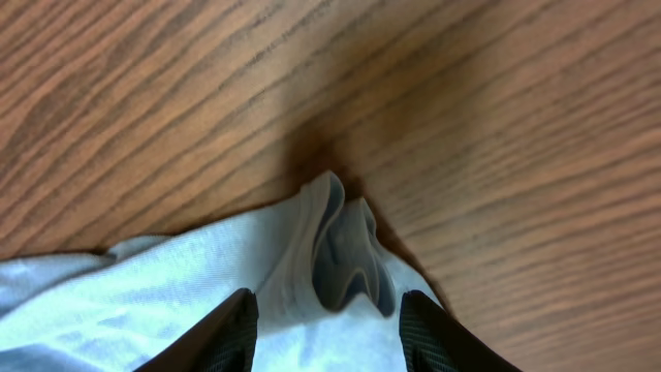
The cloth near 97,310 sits 5.1 inches from the gripper's fingertips.
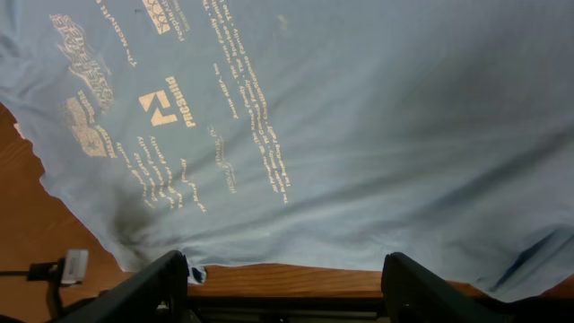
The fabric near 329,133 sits 7.1 inches from the gripper's fingertips.
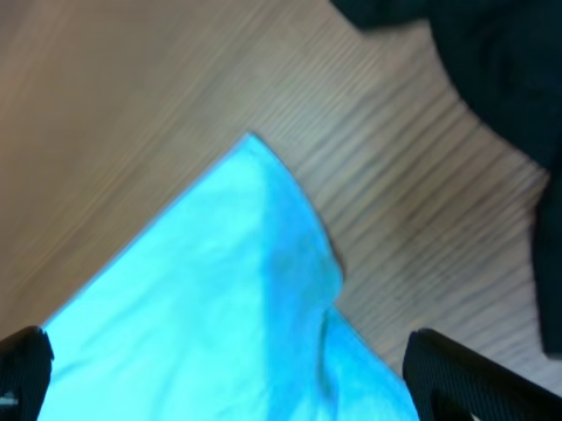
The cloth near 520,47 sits 8.7 inches from the gripper's fingertips.
